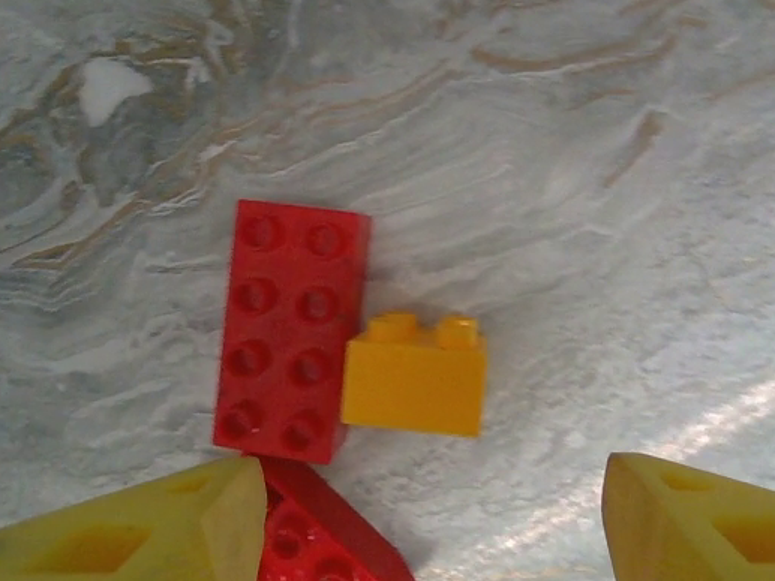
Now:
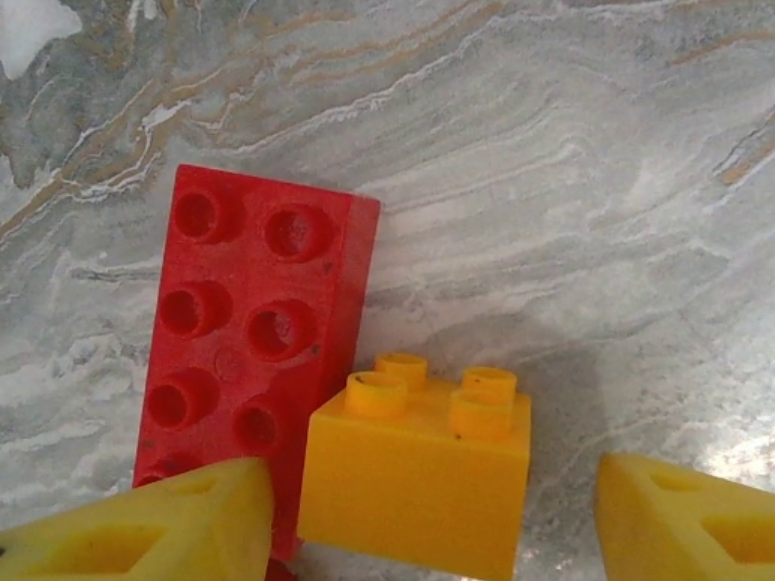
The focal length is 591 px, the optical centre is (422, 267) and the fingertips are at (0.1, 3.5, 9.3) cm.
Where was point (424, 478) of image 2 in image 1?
[423, 375]
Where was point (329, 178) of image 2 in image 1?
[340, 193]
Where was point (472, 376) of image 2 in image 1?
[448, 319]
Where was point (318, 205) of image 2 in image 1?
[336, 222]
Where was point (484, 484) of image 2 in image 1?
[461, 376]
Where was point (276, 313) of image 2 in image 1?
[311, 295]
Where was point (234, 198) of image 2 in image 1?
[279, 220]
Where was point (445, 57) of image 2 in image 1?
[418, 107]
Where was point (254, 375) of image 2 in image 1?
[299, 337]
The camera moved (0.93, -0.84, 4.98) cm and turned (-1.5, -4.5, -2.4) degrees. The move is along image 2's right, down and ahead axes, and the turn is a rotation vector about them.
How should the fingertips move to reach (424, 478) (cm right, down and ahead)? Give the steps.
In image 1: (423, 375)
Lens distortion: small
Corrected for the turn = (423, 375) rotated by (1.5, 4.5, 2.4) degrees = (465, 360)
Shift in y = 360 - 478 = -118 px
Pixels from centre = 360 - 267 = 93 px
Depth = (focal length * move down - pixels from centre * move ahead) / shift = (591 * (-0.84) - 93 * 4.98) / (-118) = (-496.44 - 463.14) / (-118) = -959.58 / (-118) = 8.1 cm
Right of the camera = (x - centre x) * depth / focal length = (424 - 422) * 8.1 / 591 = 0.0 cm
Down from the camera = (y - centre y) * depth / focal length = (478 - 267) * 8.1 / 591 = 2.9 cm
Offset = (right, down, depth) - fingertips = (0.0, 2.9, 8.1) - (0.1, 3.5, 9.3) = (-0.1, -0.6, -1.2) cm
Is that point where the fingertips would close? maybe
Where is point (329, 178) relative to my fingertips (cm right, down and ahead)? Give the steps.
In image 1: (340, 193)
Lens distortion: small
Corrected for the turn = (340, 193) rotated by (1.5, 4.5, 2.4) degrees = (390, 175)
Shift in x = 390 - 329 = 61 px
Pixels from centre = 390 - 422 = -32 px
Depth = (focal length * move right - pixels from centre * move ahead) / shift = (591 * 0.93 - (-32) * 4.98) / 61 = (549.63 - (-159.36)) / 61 = 708.99 / 61 = 11.6 cm
Right of the camera = (x - centre x) * depth / focal length = (329 - 422) * 11.6 / 591 = -1.8 cm
Down from the camera = (y - centre y) * depth / focal length = (178 - 267) * 11.6 / 591 = -1.7 cm
Offset = (right, down, depth) - fingertips = (-1.8, -1.7, 11.6) - (0.1, 3.5, 9.3) = (-1.9, -5.2, 2.3) cm
Is that point where the fingertips would close? no
